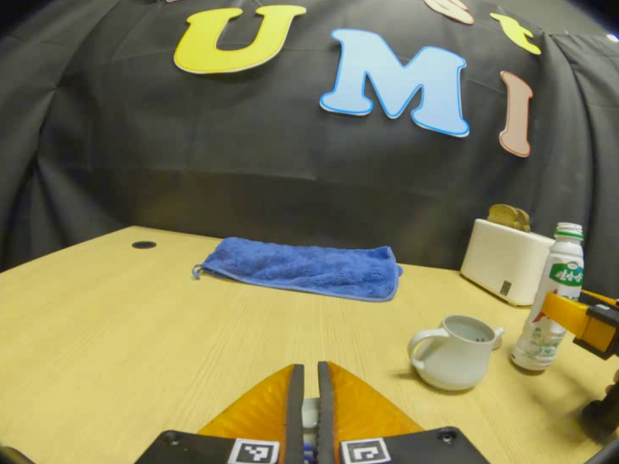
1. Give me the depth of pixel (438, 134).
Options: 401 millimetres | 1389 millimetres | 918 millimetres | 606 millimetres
606 millimetres
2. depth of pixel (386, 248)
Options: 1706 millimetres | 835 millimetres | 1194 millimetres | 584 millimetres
584 millimetres
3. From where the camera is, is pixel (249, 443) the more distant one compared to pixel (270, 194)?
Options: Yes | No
No
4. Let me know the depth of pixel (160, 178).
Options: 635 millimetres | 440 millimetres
635 millimetres
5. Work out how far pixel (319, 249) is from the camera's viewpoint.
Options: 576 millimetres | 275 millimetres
576 millimetres
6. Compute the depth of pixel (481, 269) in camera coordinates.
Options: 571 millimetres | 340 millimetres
571 millimetres
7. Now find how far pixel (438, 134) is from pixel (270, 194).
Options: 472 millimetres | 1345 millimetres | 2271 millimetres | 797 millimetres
472 millimetres
